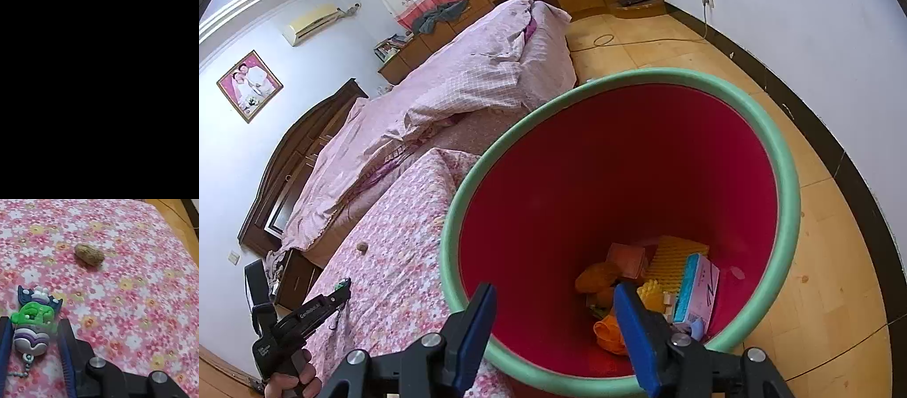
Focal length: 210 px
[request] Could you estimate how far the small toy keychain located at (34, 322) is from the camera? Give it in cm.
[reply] 10.9 cm
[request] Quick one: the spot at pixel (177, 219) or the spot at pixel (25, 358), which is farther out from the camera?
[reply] the spot at pixel (177, 219)
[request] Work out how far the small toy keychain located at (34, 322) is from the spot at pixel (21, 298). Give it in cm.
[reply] 2.2 cm
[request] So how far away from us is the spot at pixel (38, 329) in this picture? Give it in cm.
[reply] 10.9 cm
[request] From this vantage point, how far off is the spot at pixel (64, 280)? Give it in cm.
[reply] 14.9 cm
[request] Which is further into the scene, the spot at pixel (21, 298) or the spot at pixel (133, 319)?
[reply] the spot at pixel (133, 319)
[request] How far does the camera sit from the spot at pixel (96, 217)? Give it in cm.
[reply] 20.2 cm
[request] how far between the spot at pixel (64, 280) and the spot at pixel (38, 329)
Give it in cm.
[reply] 5.2 cm
